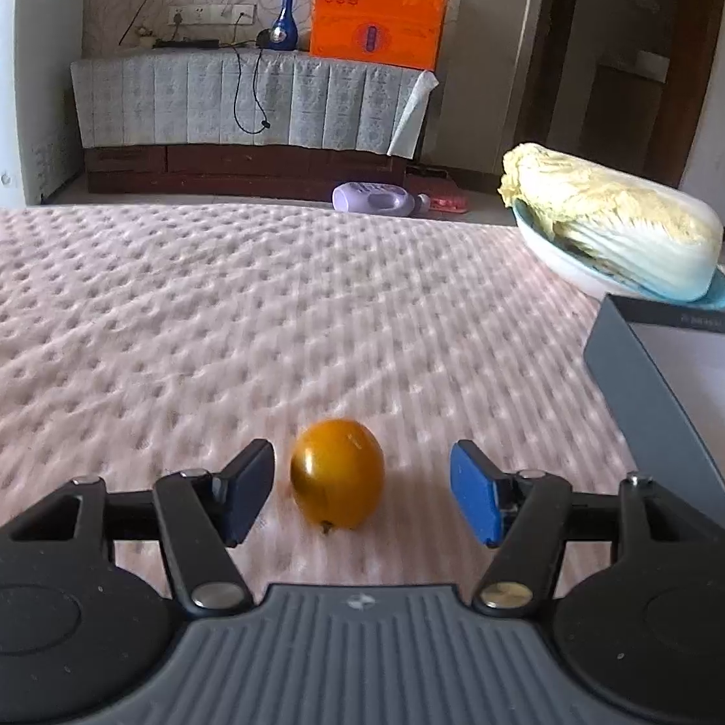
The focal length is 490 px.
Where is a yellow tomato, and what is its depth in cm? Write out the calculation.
Location: (337, 458)
Edge pixels: (333, 419), (341, 528)
Apparent size = √((341 - 333)² + (528 - 419)²) = 109 px
Real size ≈ 3.7 cm
Depth = focal length · real size / apparent size = 490 · 3.7 / 109 = 16.6 cm
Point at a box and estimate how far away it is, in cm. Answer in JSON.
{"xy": [377, 4], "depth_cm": 125.6}
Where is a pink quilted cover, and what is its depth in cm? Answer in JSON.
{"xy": [17, 353], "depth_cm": 20.4}
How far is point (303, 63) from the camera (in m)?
1.347
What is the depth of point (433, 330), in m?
0.265
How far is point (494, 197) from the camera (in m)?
2.067
